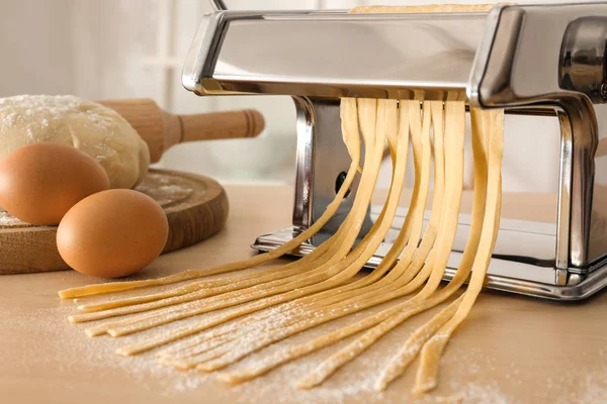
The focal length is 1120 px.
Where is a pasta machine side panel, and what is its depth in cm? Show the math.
Location: (321, 167)
Opposite edges: (316, 100), (326, 238)
Size in the image = √((326 - 316)² + (238 - 100)²) = 138 px
Physical size ≈ 8.0 cm
Distance = focal length × physical size / size in the image = 1120 × 8.0 / 138 = 64.9 cm
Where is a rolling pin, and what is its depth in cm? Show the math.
Location: (183, 124)
Opposite edges: (100, 102), (262, 128)
Size in the image = √((262 - 100)² + (128 - 102)²) = 164 px
Physical size ≈ 12.6 cm
Distance = focal length × physical size / size in the image = 1120 × 12.6 / 164 = 86.0 cm
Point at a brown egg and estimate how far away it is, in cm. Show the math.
Location: (112, 233)
Opposite edges: (57, 246), (167, 221)
Size in the image = √((167 - 57)² + (246 - 221)²) = 113 px
Physical size ≈ 5.8 cm
Distance = focal length × physical size / size in the image = 1120 × 5.8 / 113 = 57.5 cm
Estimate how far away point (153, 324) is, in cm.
51.3
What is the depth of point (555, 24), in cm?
51.4
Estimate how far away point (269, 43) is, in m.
0.572
